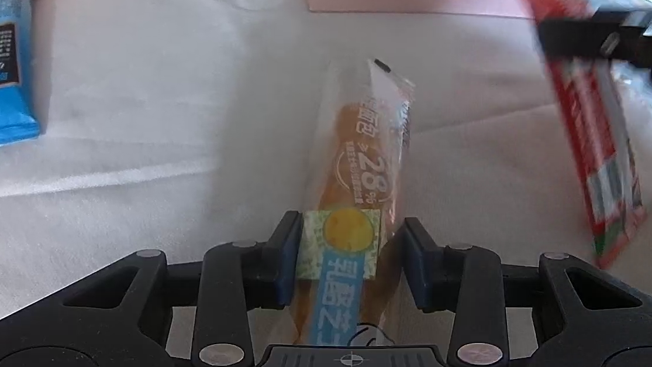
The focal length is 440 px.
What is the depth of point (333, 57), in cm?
24.2
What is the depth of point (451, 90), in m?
0.243
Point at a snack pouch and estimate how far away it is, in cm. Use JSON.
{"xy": [349, 257], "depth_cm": 12.2}
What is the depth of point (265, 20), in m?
0.254
